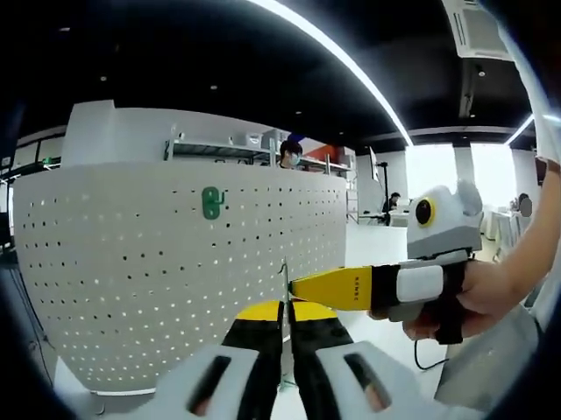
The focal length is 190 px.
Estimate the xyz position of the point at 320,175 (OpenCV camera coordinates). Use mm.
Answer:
(85, -87, 408)

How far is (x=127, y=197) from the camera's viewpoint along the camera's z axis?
16.3 cm

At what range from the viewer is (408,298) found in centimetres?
8.1

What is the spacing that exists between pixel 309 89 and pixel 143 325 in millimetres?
3278

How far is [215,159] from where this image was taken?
267.8 cm

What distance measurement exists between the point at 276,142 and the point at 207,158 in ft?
3.593

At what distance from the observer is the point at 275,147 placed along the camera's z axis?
2.720m

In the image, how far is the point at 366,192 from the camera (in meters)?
4.768

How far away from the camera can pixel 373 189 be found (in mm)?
4632

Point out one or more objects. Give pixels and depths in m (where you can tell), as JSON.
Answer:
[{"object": "white pegboard", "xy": [131, 280], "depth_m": 0.164}, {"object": "thin metal plate", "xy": [286, 287]}]

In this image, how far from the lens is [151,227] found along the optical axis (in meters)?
0.187

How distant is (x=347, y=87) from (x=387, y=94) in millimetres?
837

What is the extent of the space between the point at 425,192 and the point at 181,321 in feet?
1.119

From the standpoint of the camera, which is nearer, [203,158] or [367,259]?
[367,259]

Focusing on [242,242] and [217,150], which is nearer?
[242,242]

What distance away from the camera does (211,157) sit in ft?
8.543

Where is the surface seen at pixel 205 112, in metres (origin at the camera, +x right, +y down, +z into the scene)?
(-1.218, -1.596, 2.424)

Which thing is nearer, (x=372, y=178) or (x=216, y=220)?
(x=216, y=220)
